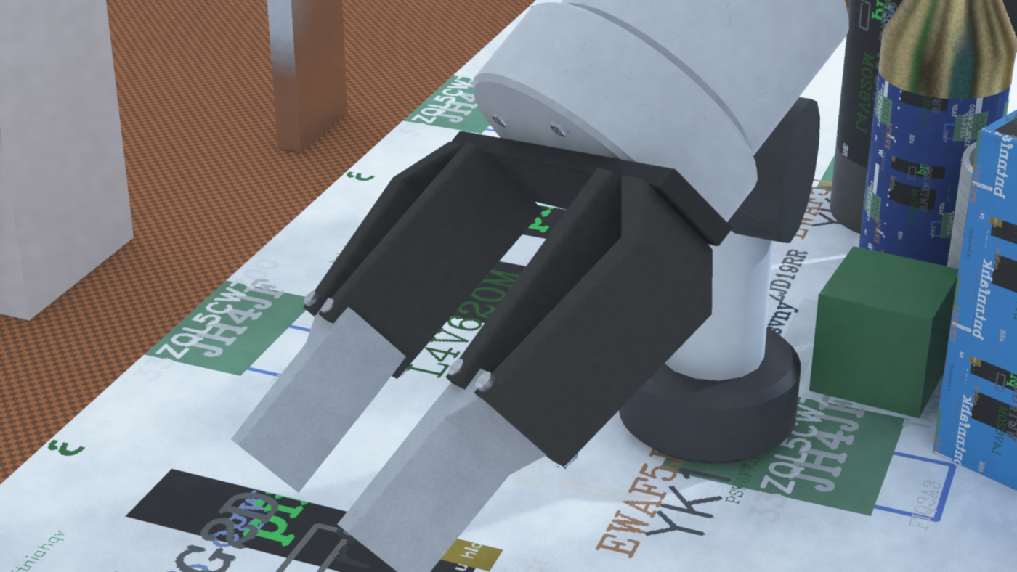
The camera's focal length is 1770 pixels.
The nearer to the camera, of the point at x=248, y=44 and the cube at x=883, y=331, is the cube at x=883, y=331.
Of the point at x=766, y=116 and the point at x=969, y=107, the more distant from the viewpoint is the point at x=969, y=107.
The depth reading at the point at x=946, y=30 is 83 centimetres.
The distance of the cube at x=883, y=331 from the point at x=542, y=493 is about 17 centimetres.
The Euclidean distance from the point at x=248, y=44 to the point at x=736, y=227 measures 308 centimetres.
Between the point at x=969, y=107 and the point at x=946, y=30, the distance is 4 centimetres.
